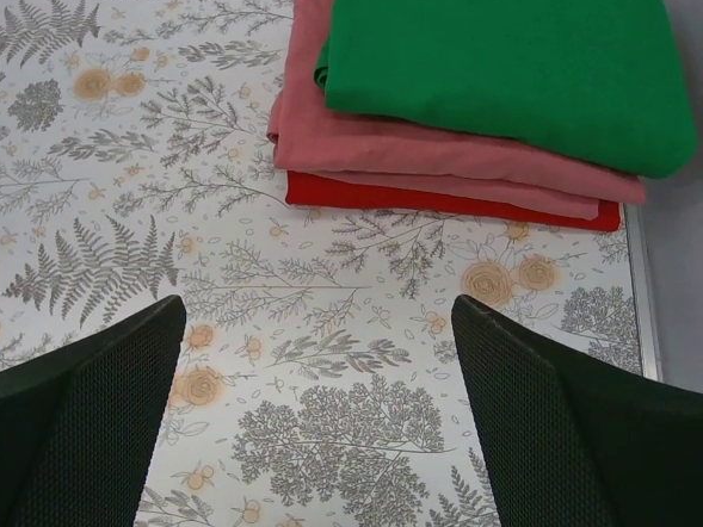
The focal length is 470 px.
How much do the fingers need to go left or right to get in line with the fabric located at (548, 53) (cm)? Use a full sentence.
To be in line with the fabric located at (548, 53), the fingertips should slide 15.8 cm right.
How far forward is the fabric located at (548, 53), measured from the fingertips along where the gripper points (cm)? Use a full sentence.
Looking down the gripper's axis, the fingertips are behind the fabric located at (548, 53) by 23.0 cm.
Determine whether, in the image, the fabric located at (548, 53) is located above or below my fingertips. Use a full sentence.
The fabric located at (548, 53) appears above the fingertips in the image.
